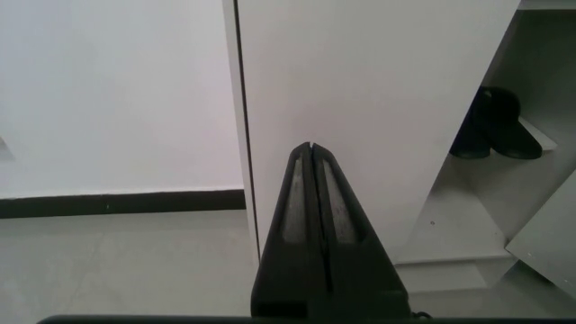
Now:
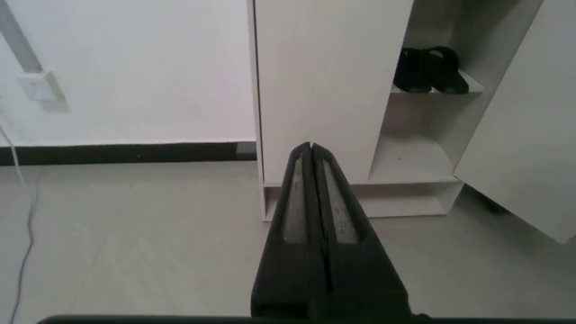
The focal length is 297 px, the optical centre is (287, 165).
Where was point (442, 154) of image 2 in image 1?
[486, 215]
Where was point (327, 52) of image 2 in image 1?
[350, 123]
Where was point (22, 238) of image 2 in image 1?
out of view
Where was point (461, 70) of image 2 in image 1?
[522, 119]
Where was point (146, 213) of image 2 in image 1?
[111, 289]
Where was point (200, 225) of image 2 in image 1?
[178, 307]
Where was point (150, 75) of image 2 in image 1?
[113, 117]
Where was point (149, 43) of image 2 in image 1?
[108, 79]
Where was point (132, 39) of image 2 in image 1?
[85, 74]
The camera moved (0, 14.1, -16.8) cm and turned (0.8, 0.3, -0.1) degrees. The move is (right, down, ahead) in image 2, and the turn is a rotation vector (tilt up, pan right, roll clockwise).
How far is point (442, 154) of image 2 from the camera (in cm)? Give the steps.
Match in image 1: (486, 215)
Lens distortion: small
Corrected for the turn = (486, 215) rotated by (-0.8, -0.3, 0.1) degrees = (484, 219)
Parallax in y = 219 − 154 = 65 px
Pixels from centre = 219 − 165 = 54 px
Depth = (focal length × move down − pixels from centre × move ahead) ÷ parallax = (297 × 14.1 − 54 × (-16.8)) ÷ 65 = (4187.7 − (-907.2)) ÷ 65 = 5094.9 ÷ 65 = 78.4 cm
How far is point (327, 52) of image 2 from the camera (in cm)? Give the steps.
Match in image 1: (350, 123)
Lens distortion: small
Corrected for the turn = (350, 123) rotated by (-0.8, -0.3, 0.1) degrees = (348, 127)
Parallax in y = 127 − 52 = 75 px
Pixels from centre = 127 − 165 = -38 px
Depth = (focal length × move down − pixels from centre × move ahead) ÷ parallax = (297 × 14.1 − (-38) × (-16.8)) ÷ 75 = (4187.7 − 638.4) ÷ 75 = 3549.3 ÷ 75 = 47.3 cm
